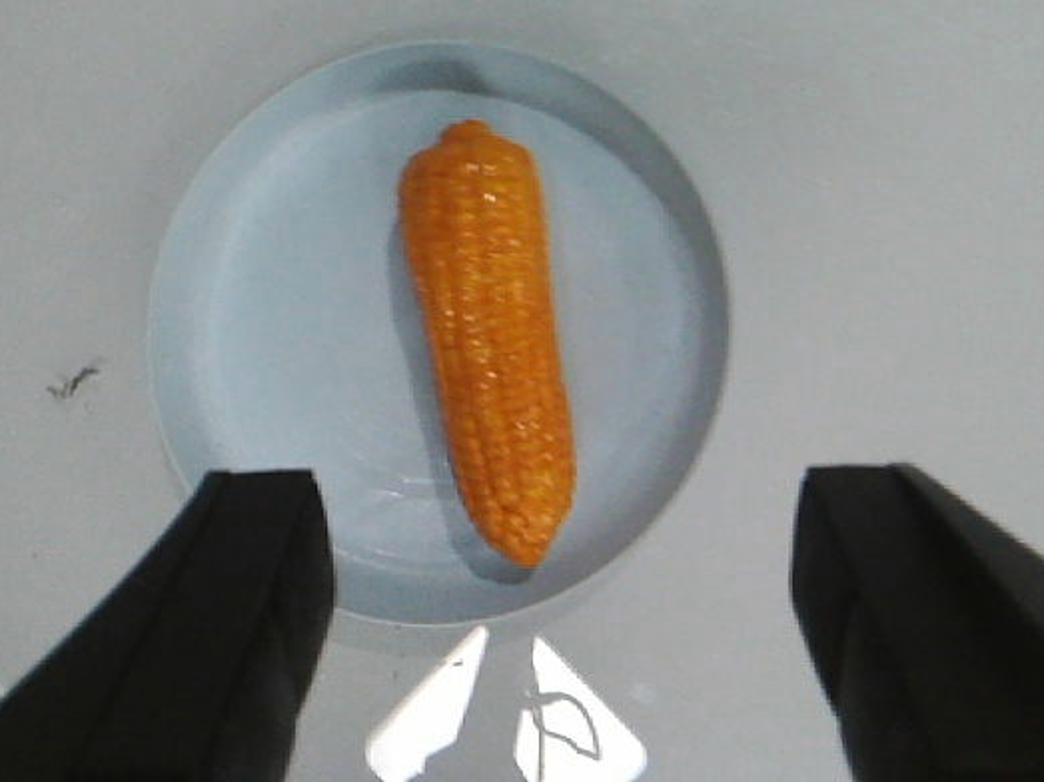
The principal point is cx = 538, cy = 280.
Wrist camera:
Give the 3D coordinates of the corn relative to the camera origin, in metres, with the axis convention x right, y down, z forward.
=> (-0.019, -0.020, 0.279)
